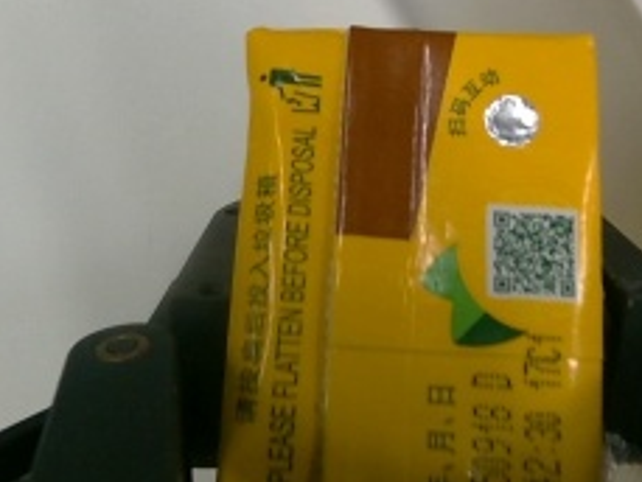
how far apart the spot at x=354, y=107 and the spot at x=18, y=54
(in cm) No need to be exact. Spell it out. Answer: Sixteen centimetres.
Does the camera see the spot at x=96, y=368 at a greater distance than the spot at x=164, y=208? Return a boolean. Answer: False
Is the spot at x=281, y=444 at a shallower depth than the spot at x=18, y=54? Return a boolean. Answer: True
I want to know how far the yellow drink carton at pixel x=410, y=309 is from the camera. (in cm) No need to be exact. Spell it out. Answer: Seven centimetres.
Need depth of the spot at x=354, y=107 from the camera. (in cm) No need to be exact. Spell it out. Answer: Eight centimetres.
